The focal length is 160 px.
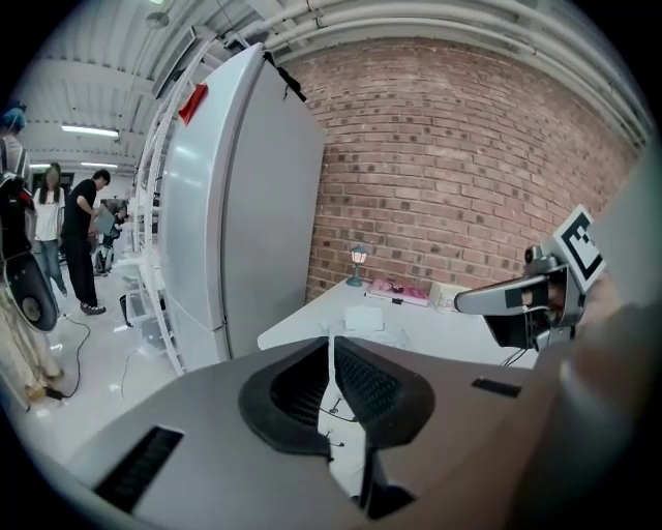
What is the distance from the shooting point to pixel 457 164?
547 mm

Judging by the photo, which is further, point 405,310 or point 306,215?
point 306,215

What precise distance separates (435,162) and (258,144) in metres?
0.763

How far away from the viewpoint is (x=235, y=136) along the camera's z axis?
29.2 cm

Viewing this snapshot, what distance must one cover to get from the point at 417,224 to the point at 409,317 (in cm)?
44.2

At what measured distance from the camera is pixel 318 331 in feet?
1.143

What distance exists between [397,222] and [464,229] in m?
0.326

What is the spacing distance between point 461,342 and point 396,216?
577 millimetres

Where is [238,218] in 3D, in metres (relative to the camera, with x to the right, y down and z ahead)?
(-0.247, -0.120, 0.379)

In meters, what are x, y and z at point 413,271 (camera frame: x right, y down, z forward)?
(0.402, 0.042, 0.700)

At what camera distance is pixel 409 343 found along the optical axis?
0.266 meters

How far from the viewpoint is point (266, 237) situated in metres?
0.497

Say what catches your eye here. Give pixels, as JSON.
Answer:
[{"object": "pack", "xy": [364, 320]}]

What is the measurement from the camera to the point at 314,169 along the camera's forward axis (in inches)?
26.69

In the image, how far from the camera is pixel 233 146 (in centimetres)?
29.9

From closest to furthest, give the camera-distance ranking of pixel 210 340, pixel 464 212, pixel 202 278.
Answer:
pixel 202 278
pixel 210 340
pixel 464 212

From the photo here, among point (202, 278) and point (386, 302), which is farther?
point (386, 302)

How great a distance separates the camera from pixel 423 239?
664 mm
